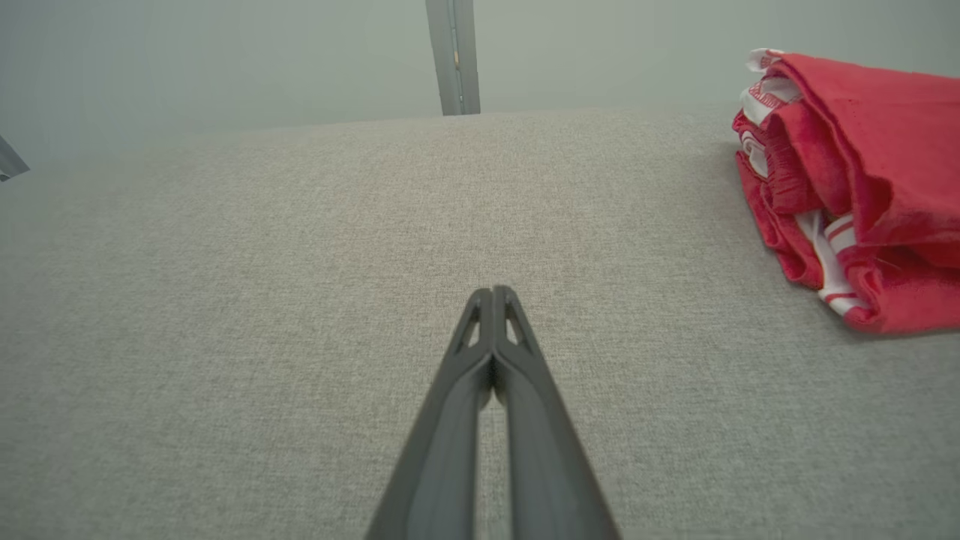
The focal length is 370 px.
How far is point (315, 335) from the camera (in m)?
0.187
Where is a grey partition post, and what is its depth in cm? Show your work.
Pixel: (451, 21)
Edges: (434, 58), (475, 55)
Apparent span = sqrt((475 - 434)^2 + (58 - 55)^2) = 41 px
Actual span: about 7.3 cm
Distance from the camera = focal length * actual span / apparent span = 370 * 7.3 / 41 = 65.9 cm
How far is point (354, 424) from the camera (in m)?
0.157
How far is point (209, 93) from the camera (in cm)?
68.8
